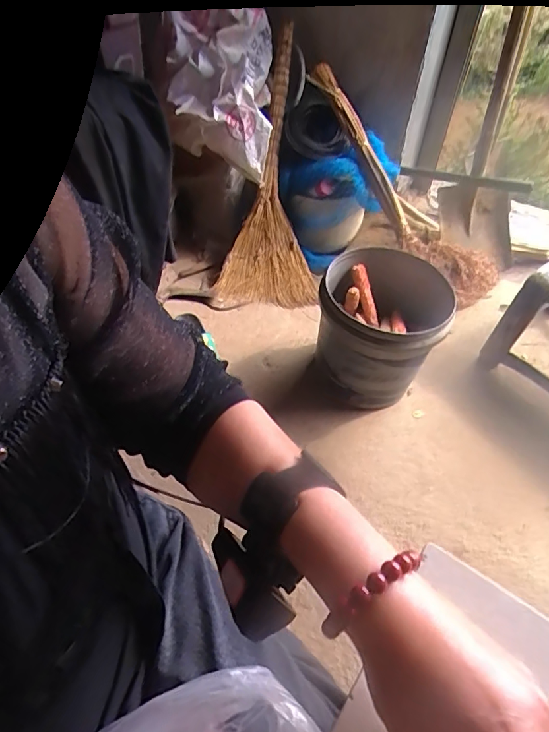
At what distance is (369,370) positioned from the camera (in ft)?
3.08

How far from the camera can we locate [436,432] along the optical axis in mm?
1050

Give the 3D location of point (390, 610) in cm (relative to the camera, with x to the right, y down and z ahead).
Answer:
(5.5, 11.7, 22.1)

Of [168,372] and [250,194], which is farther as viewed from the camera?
[250,194]

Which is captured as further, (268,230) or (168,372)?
(268,230)

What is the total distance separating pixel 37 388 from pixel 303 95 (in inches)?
48.59

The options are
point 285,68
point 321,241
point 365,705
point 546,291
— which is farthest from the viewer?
point 321,241

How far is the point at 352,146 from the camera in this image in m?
1.19

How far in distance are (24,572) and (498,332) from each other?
1.16 metres

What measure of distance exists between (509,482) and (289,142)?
975 millimetres

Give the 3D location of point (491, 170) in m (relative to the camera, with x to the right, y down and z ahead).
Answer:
(0.772, -0.697, 1.650)

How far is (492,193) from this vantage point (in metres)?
1.25

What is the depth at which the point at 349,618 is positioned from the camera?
22.5cm

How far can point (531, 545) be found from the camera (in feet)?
2.95

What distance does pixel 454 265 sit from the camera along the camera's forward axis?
1268 mm

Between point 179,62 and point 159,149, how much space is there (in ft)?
1.11

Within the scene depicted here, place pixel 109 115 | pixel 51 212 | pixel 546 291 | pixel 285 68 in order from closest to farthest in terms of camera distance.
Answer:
pixel 51 212 → pixel 109 115 → pixel 546 291 → pixel 285 68

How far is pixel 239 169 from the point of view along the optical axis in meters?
1.16

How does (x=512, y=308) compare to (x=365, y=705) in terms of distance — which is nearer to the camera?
(x=365, y=705)

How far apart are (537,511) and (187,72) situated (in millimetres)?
1233

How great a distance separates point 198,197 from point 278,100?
0.34 metres

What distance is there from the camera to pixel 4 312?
0.20 m

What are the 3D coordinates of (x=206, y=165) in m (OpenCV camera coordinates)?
(-0.184, -0.540, 1.249)
